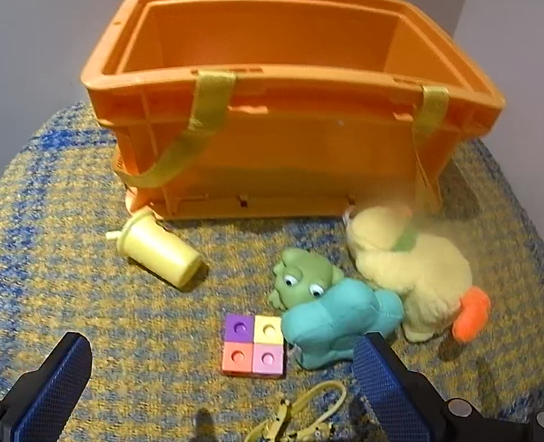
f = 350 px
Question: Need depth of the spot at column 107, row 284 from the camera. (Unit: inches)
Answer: 10.1 inches or so.

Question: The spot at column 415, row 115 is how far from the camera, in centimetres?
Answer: The depth is 21.5 centimetres.

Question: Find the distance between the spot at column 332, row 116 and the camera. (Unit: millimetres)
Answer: About 209 millimetres.

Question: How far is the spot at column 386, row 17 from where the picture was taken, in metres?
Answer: That's 0.310 metres.

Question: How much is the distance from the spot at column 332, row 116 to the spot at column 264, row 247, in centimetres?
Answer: Best guess: 12.5 centimetres.

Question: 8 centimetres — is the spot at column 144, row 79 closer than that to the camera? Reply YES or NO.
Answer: NO

